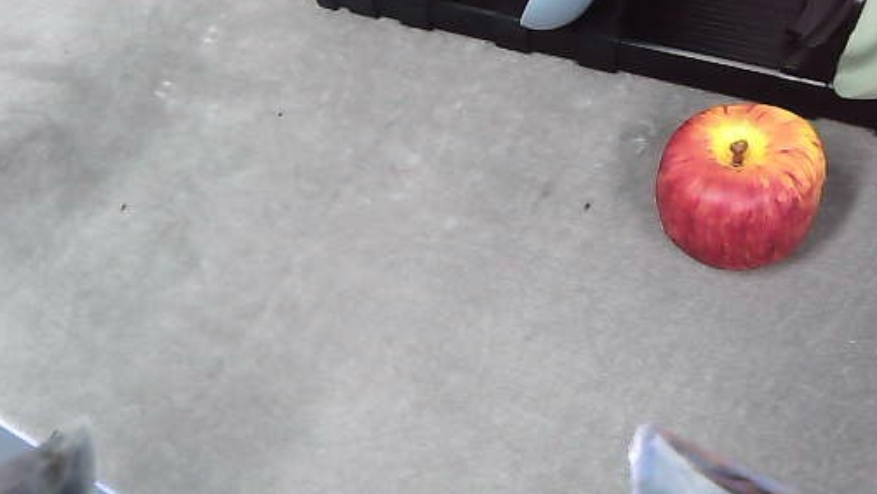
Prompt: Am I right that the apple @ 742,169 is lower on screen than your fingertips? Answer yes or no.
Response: no

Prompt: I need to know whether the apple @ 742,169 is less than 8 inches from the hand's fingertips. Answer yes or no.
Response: no

